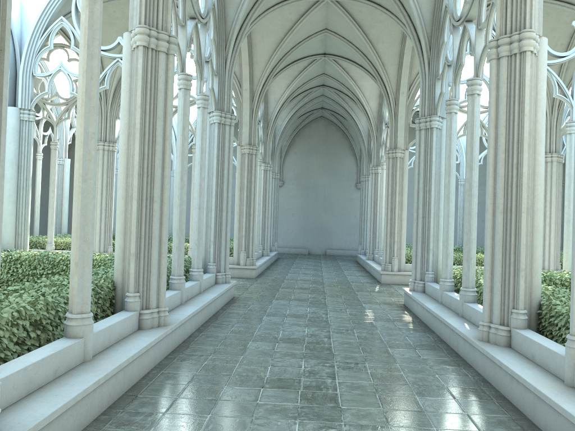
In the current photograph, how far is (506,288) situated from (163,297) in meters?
4.20

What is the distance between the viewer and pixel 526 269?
5.84 metres

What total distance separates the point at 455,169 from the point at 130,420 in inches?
276

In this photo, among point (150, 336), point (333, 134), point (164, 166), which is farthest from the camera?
point (333, 134)

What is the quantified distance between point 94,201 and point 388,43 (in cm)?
1178

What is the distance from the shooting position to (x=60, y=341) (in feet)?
14.6

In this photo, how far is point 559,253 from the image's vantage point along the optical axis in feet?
49.2

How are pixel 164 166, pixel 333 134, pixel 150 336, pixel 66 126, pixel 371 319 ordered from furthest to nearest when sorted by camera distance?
pixel 333 134
pixel 66 126
pixel 371 319
pixel 164 166
pixel 150 336

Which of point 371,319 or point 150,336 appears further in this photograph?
point 371,319

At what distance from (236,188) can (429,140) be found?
270 inches

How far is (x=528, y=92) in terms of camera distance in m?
5.80

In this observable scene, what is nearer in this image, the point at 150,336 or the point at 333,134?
the point at 150,336

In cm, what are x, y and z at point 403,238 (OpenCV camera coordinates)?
(353, 69, 1516)

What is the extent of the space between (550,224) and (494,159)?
33.6 feet

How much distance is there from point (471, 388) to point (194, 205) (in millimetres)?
5796

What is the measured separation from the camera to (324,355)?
6515 millimetres

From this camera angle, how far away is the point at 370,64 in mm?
15404

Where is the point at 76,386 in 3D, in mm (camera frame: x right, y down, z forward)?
(-1685, 1363, 3970)

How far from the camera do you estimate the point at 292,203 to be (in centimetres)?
2815

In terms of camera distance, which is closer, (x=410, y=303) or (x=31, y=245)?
(x=410, y=303)

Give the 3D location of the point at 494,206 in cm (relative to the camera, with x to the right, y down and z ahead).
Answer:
(253, -11, 608)

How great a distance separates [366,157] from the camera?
23.2 meters

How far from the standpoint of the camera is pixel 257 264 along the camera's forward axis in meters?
15.9
